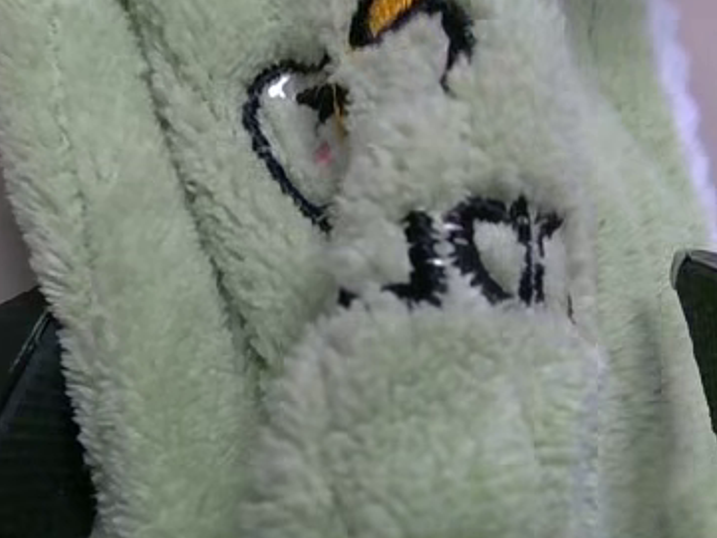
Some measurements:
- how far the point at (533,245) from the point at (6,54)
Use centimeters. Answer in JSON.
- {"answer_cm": 5.7}
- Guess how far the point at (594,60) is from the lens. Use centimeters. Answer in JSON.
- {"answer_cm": 14.3}
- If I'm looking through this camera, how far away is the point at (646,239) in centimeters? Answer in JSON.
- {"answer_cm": 12.4}
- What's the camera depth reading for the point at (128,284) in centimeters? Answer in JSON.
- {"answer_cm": 7.5}
